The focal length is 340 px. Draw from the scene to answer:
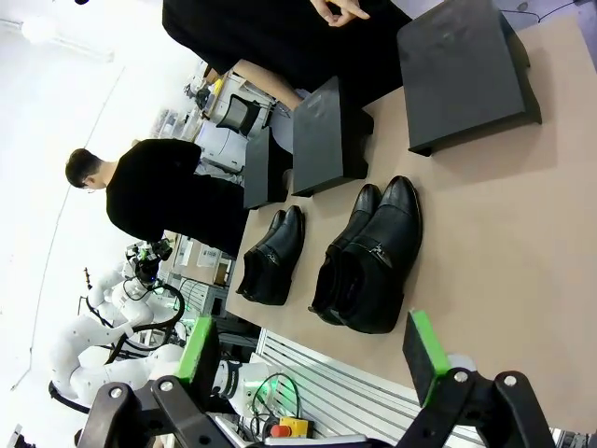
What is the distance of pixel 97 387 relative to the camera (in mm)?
717

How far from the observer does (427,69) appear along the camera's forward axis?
18.77 inches

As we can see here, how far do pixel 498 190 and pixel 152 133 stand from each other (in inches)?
220.37

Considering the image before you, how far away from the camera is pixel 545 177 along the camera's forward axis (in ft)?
1.147

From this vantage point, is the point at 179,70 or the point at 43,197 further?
the point at 179,70

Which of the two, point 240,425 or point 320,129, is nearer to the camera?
point 320,129

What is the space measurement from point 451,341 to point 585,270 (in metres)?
0.204

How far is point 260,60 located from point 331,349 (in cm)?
77.1

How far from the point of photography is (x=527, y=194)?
1.212 ft

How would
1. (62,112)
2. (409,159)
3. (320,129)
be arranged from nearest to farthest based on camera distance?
(409,159), (320,129), (62,112)

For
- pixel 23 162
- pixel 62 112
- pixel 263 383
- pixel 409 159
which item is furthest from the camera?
pixel 62 112

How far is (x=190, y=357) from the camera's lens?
0.359ft

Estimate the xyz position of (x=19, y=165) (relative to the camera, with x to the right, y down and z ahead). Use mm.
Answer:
(-3913, -915, 3467)

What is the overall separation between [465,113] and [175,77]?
5.855m

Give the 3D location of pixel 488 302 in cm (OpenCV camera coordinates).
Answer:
(24.4, 9.2, 38.1)

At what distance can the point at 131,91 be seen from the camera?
479.0cm

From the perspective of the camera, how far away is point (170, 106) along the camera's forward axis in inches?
206.72

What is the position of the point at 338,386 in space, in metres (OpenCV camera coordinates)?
(0.096, 0.387, 0.774)

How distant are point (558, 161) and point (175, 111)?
5.861m

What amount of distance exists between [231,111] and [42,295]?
11.946 feet

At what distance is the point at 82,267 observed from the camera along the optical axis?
397.6 centimetres

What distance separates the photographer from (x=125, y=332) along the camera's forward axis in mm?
1014

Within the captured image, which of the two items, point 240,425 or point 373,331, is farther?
point 240,425
